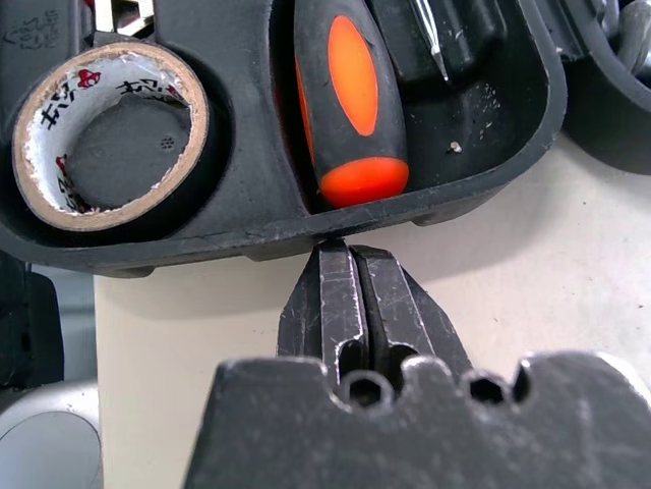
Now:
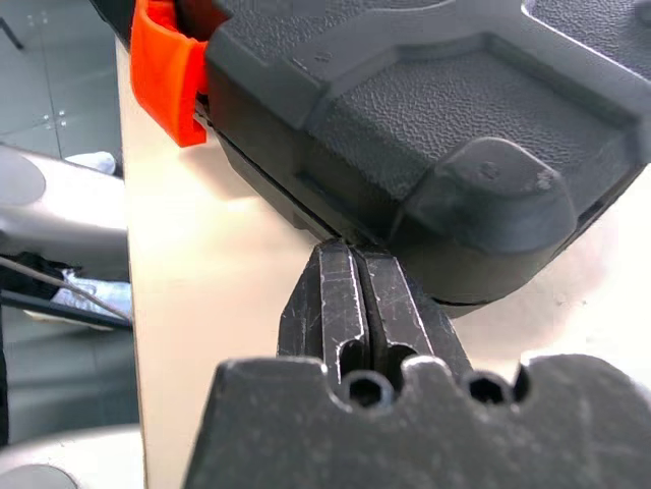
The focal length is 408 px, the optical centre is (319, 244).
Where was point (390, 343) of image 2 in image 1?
on the gripper
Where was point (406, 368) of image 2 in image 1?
on the gripper
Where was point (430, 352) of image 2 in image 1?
on the gripper
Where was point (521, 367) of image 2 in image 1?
on the gripper
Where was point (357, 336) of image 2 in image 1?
on the gripper
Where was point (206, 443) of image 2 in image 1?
on the gripper
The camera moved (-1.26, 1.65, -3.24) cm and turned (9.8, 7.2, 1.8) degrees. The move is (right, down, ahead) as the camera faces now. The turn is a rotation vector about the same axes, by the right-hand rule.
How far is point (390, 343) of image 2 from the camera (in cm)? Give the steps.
Match in image 1: it moves with the camera, so can't triangulate
Estimated depth ≈ 6.2 cm
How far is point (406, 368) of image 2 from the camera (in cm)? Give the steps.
Match in image 1: it moves with the camera, so can't triangulate
Estimated depth ≈ 5.6 cm
